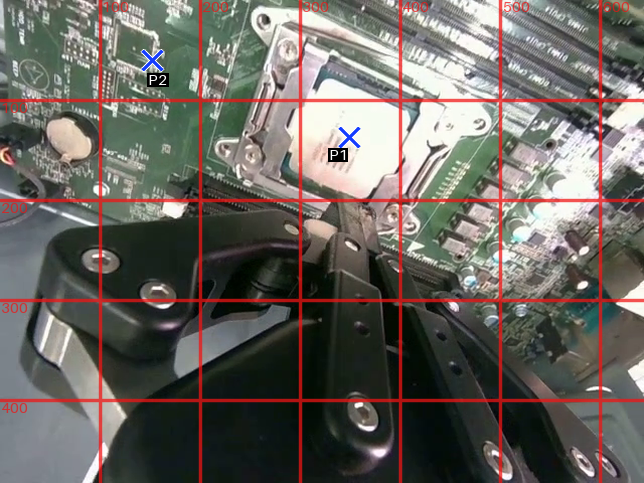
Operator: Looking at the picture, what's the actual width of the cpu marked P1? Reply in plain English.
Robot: Side to side, the width of the cpu marked P1 is about 1.9 inches.
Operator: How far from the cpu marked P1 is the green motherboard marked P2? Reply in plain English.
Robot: Between the green motherboard marked P2 and the cpu marked P1, the distance is 3.4 inches.
